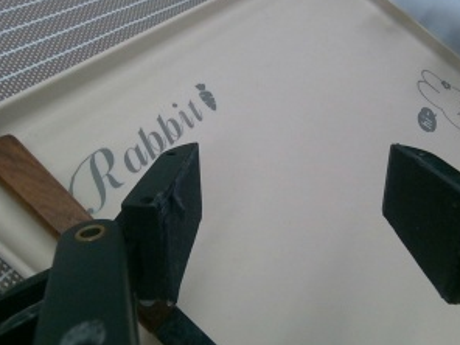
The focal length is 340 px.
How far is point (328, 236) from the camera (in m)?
0.19
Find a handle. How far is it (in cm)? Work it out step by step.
Location: (25, 182)
Opposite edges: (18, 198), (45, 171)
Span in the image = √((45 - 18)² + (198 - 171)²) = 38 px
Real span ≈ 1.4 cm
Depth = focal length · real span / span in the image = 340 · 1.4 / 38 = 12.5 cm
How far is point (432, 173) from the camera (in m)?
0.08
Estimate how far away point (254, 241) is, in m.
0.17
